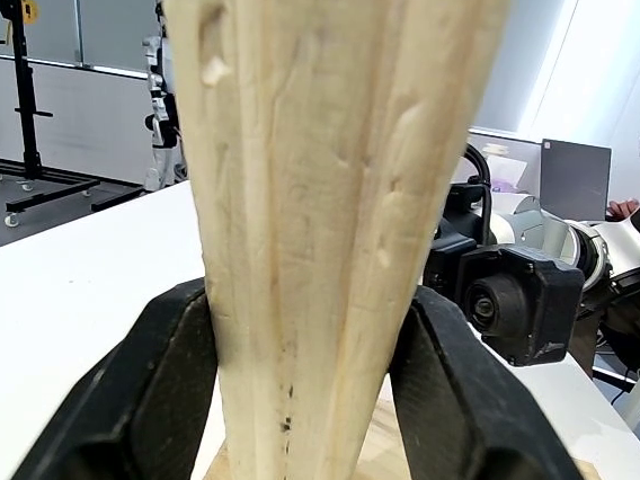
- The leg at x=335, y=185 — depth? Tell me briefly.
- Measured from the camera, the leg at x=335, y=185 is 5 cm away.
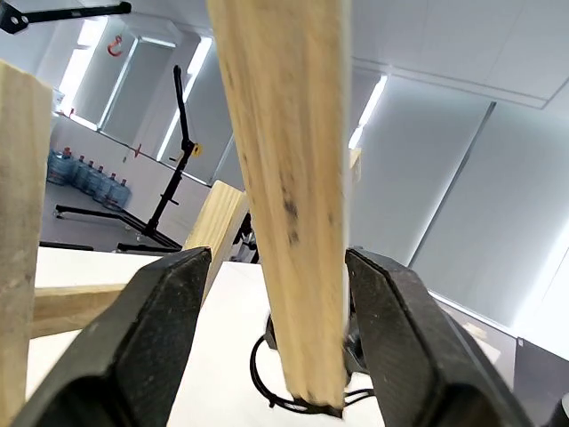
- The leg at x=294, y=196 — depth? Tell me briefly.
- Measured from the camera, the leg at x=294, y=196 is 11 cm away.
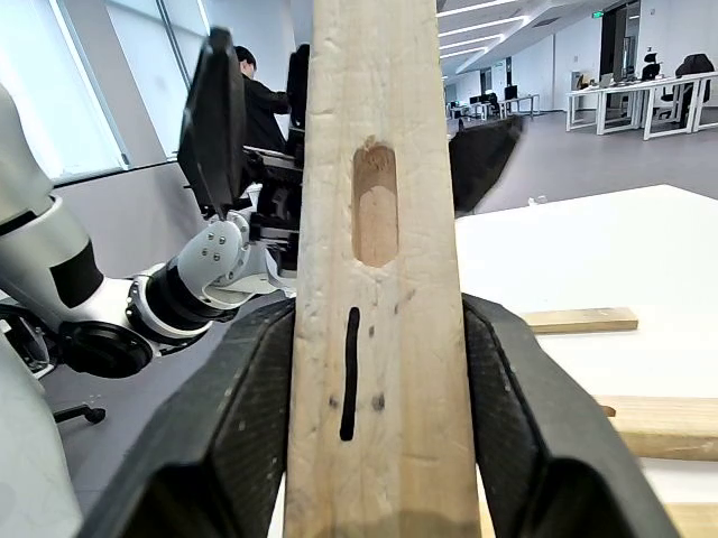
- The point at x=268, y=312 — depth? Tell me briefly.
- Measured from the camera, the point at x=268, y=312 is 8 cm away.
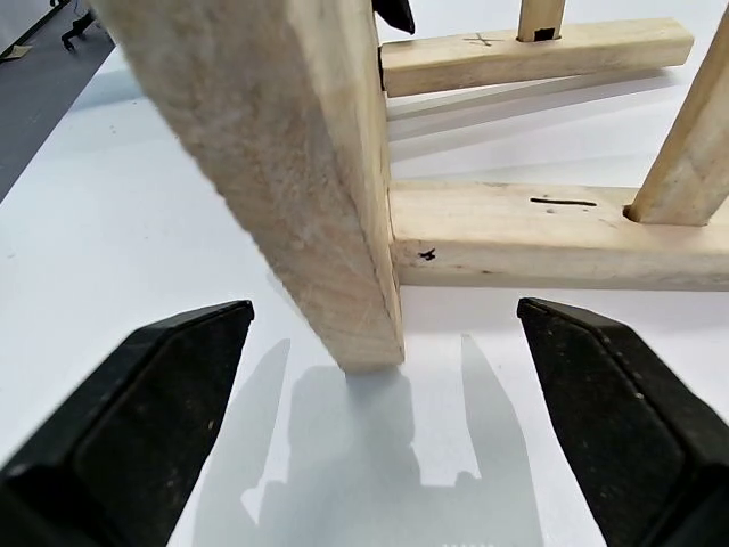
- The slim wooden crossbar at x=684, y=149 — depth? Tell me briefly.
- Measured from the camera, the slim wooden crossbar at x=684, y=149 is 11 cm away.
